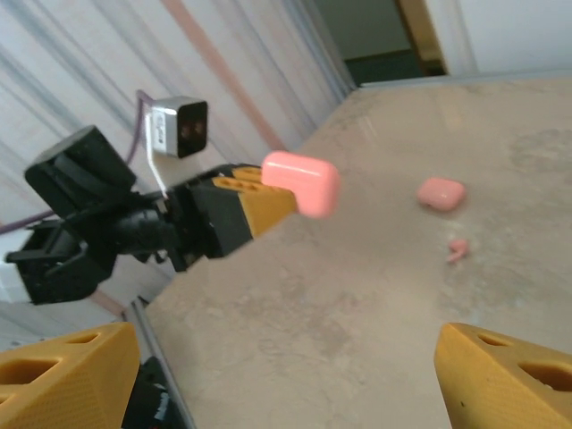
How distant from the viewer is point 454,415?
0.09 metres

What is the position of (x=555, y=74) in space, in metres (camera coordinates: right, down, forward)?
(0.408, -0.207, 0.524)

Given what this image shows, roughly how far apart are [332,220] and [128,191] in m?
0.35

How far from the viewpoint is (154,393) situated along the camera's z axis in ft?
1.60

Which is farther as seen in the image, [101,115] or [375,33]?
[375,33]

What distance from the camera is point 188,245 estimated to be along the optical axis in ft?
0.90

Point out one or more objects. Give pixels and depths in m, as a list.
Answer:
- charging case (302,183): 0.252 m
- earbud (458,249): 0.407 m

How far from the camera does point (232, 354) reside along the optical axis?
504mm

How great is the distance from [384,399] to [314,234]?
28.4 cm

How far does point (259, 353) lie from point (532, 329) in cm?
31.6

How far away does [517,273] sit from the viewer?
360mm

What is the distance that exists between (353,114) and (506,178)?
41.5 cm

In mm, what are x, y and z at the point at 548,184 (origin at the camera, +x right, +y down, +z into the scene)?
(310, -32, 408)

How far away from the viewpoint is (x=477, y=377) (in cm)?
7.5

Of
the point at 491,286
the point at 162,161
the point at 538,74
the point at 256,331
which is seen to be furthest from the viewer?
the point at 538,74

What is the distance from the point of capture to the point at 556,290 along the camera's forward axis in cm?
32.9

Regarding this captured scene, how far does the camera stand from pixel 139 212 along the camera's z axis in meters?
0.30

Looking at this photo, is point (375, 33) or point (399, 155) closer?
point (399, 155)
